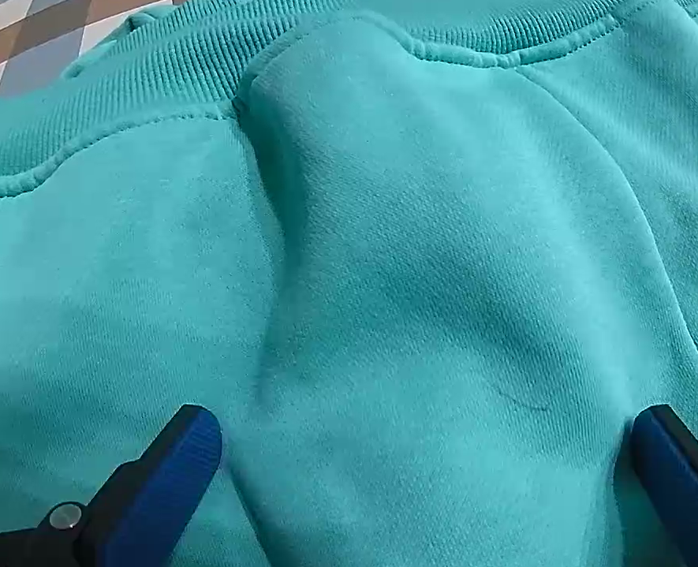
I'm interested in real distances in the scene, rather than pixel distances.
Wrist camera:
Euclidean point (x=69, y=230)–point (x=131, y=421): 55mm.
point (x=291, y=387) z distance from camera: 100mm.
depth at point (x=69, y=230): 117mm.
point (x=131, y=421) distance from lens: 100mm.
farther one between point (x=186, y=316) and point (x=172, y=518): Point (x=186, y=316).
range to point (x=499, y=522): 81mm.
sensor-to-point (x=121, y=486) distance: 73mm.
